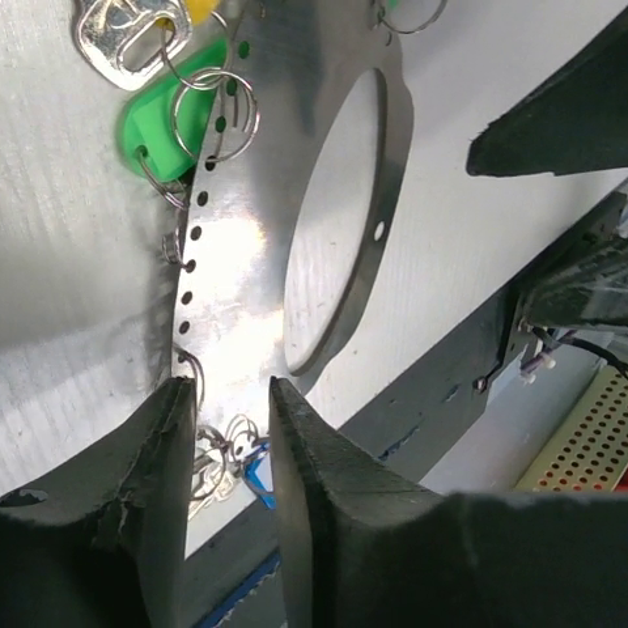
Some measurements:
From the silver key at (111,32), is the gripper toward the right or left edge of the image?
right
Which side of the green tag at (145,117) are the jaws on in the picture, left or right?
right
